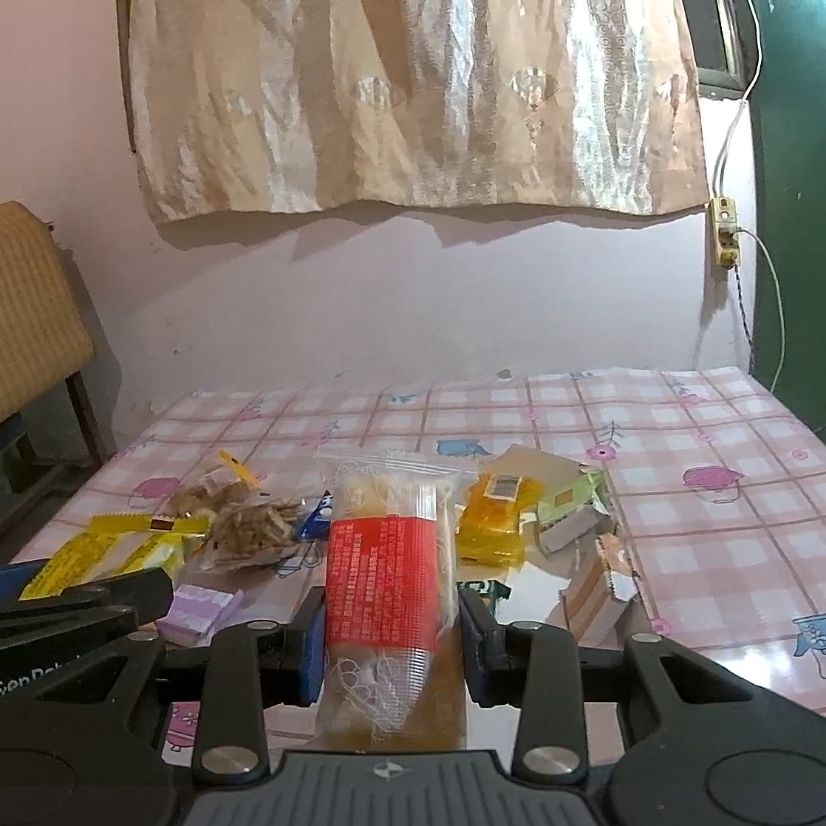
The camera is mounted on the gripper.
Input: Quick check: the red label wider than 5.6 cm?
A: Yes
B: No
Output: B
